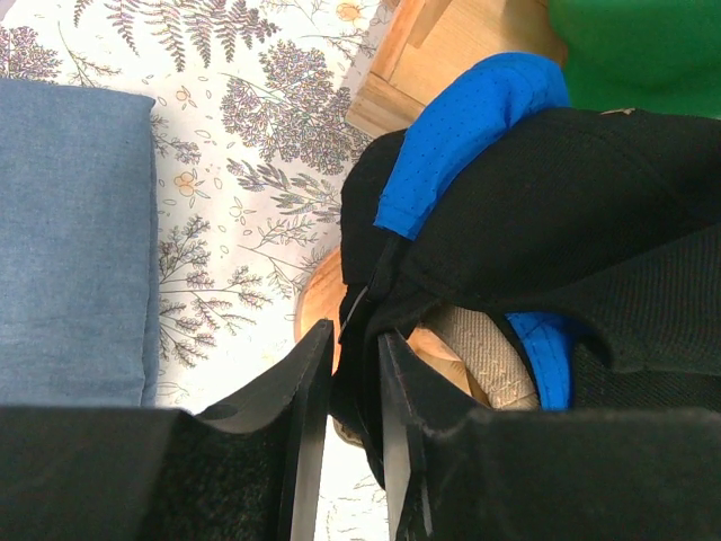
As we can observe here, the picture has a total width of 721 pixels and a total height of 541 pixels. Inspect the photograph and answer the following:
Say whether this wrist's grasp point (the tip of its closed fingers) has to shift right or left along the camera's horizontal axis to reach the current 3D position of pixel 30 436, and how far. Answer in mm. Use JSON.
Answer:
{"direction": "left", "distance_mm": 21}

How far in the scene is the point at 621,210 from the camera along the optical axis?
4.87 inches

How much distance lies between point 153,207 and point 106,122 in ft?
0.20

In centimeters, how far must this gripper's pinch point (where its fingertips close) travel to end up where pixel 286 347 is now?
18.1

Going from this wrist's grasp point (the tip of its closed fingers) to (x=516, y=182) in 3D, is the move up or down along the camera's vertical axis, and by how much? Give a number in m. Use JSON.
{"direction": "up", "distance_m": 0.047}

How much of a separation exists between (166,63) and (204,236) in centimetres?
13.2

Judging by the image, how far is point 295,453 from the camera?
70 millimetres

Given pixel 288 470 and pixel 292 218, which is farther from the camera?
pixel 292 218

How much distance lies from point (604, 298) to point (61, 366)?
0.28 m

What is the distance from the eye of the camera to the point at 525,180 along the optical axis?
130 millimetres

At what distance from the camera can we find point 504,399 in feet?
0.41

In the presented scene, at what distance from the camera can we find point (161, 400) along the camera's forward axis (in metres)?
0.29

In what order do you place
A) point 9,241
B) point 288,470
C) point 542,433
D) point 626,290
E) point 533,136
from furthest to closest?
point 9,241
point 533,136
point 626,290
point 288,470
point 542,433

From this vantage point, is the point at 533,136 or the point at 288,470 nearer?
the point at 288,470

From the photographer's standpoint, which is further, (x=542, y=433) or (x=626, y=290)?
(x=626, y=290)

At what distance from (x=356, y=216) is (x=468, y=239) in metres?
0.05

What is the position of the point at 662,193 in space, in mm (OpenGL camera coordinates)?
(84, 23, -121)

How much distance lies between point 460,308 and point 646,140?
0.07m

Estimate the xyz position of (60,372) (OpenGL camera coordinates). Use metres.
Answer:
(-0.175, -0.055, -0.249)

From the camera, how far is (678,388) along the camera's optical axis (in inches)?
4.34

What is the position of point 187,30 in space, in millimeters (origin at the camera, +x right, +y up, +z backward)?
(-133, 186, -327)

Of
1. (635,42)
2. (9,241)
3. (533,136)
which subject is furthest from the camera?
(635,42)

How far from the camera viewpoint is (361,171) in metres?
0.18

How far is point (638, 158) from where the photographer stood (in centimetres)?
12.3

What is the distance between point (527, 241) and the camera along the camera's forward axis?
12.7 cm

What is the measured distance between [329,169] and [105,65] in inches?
6.84

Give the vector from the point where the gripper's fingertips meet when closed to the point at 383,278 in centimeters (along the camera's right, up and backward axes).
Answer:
(1.0, 1.8, 0.7)
